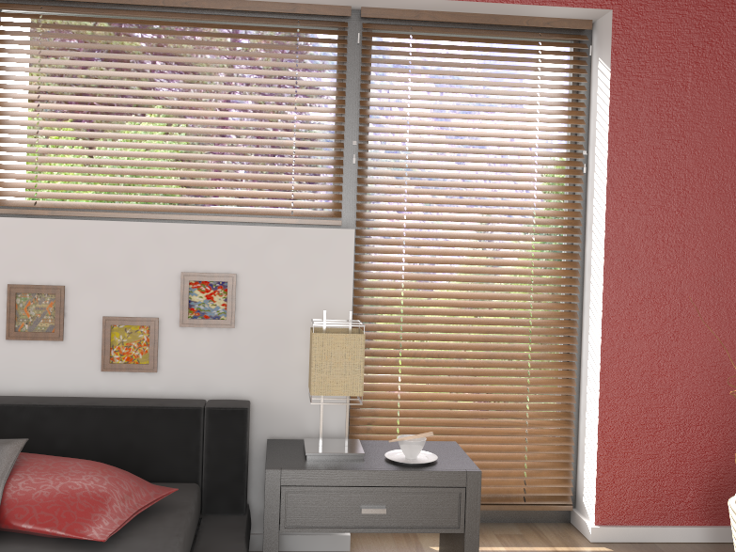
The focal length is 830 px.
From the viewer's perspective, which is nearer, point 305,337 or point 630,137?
point 305,337

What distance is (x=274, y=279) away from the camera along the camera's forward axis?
3081 millimetres

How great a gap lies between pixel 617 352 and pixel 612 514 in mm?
646

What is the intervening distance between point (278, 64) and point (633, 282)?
5.45 ft

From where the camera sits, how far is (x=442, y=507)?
274cm

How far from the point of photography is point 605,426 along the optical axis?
3.34 m

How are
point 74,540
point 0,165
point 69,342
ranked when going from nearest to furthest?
1. point 74,540
2. point 69,342
3. point 0,165

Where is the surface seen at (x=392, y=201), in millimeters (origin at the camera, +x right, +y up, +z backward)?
(99, 302, -3381)

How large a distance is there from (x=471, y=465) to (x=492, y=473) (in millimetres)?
736

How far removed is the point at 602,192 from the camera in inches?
131

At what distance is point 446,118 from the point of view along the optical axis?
3.46m

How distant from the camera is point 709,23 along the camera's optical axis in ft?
10.9

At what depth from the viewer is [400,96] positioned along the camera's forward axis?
3.38m

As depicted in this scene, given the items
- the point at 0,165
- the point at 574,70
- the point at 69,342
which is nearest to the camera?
the point at 69,342

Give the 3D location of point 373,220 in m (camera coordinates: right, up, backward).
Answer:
(0.02, 0.23, -3.45)

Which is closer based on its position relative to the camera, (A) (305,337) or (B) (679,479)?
(A) (305,337)

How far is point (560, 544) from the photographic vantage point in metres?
3.31

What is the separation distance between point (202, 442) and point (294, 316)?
1.83 ft

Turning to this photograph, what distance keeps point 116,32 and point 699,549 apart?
3.08 metres

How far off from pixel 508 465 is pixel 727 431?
2.89 feet

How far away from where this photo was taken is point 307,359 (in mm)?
3107

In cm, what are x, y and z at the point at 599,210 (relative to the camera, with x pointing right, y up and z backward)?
(93, 27, -337)

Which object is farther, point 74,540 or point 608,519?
point 608,519
